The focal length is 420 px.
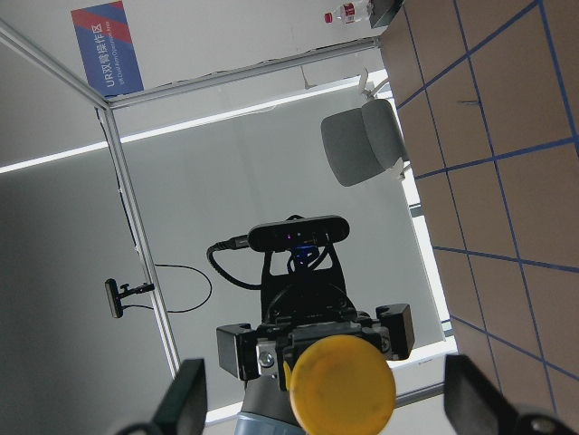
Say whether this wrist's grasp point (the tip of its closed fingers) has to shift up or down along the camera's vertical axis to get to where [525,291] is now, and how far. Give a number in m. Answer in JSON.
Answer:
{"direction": "down", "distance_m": 0.111}

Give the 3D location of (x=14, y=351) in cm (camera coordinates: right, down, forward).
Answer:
(-159.1, 76.6, 239.9)

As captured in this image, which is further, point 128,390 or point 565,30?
point 128,390

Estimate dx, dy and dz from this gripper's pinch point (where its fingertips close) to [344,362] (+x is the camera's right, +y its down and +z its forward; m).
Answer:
(0.011, 0.004, 0.020)

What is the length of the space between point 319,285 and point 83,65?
99.87 inches

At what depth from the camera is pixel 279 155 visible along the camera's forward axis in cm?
249.6

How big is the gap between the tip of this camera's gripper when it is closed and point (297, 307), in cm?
17.1

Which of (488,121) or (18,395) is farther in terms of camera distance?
(18,395)

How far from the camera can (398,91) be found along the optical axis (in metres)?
1.353

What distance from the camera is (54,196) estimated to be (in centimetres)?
238.9

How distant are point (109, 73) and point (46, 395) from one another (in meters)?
1.881

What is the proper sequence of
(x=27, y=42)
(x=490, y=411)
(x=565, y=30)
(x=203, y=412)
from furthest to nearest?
1. (x=27, y=42)
2. (x=565, y=30)
3. (x=203, y=412)
4. (x=490, y=411)

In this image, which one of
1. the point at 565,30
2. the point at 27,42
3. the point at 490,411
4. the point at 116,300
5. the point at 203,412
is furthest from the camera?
the point at 116,300

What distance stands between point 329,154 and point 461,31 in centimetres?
136.7

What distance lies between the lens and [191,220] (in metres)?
2.476

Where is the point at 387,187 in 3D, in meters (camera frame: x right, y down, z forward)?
(0.579, -0.183, 2.534)

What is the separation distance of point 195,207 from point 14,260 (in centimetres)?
106.0

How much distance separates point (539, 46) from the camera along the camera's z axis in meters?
0.724

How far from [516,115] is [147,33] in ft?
7.191

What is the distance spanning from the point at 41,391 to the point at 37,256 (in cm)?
78.6

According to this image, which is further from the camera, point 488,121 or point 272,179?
point 272,179

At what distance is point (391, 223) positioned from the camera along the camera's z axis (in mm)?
2544

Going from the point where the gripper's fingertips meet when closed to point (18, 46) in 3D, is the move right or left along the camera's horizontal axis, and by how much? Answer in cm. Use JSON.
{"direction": "left", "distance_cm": 59.1}

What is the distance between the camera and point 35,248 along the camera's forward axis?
2391 mm

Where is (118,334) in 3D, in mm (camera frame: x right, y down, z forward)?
(-1000, 676, 2426)

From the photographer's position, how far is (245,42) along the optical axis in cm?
243.8

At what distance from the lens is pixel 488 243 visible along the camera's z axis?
1062mm
